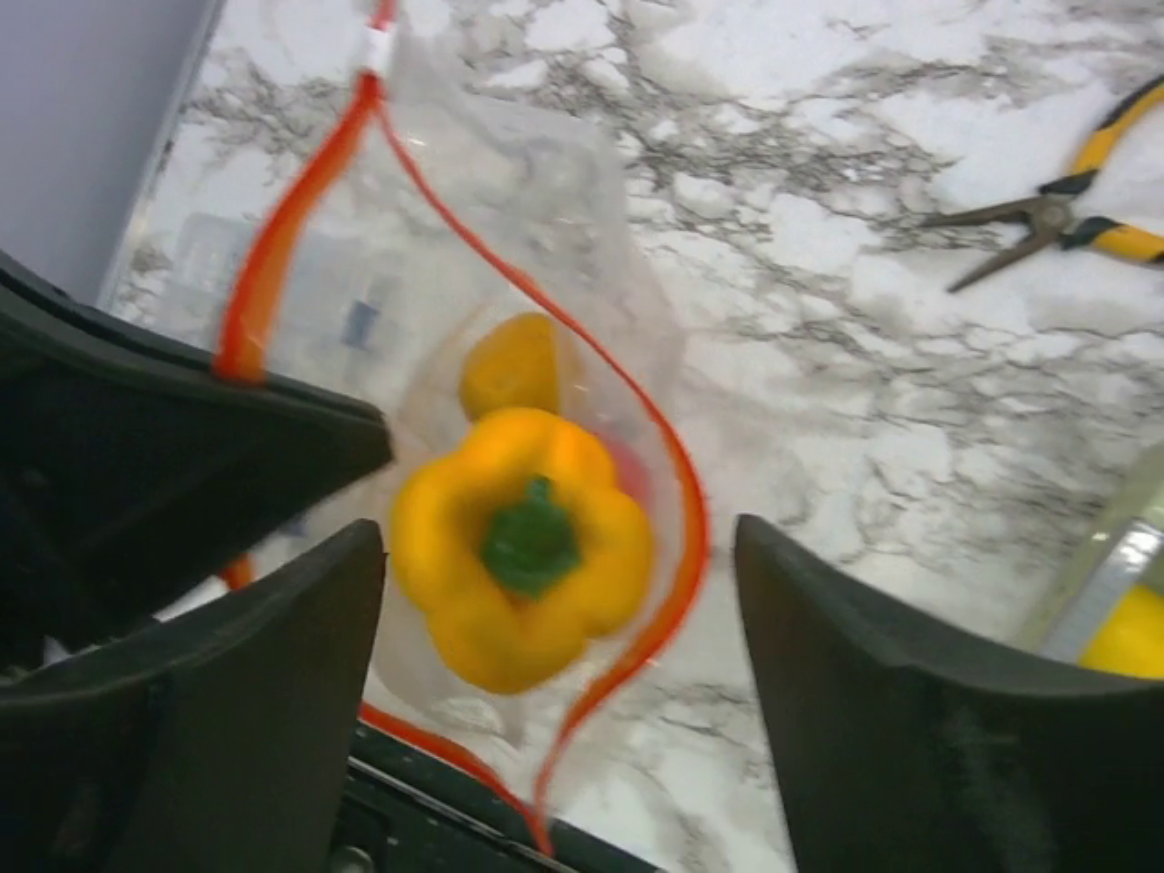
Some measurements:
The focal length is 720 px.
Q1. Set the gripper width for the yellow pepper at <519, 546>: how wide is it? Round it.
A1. 6 centimeters.

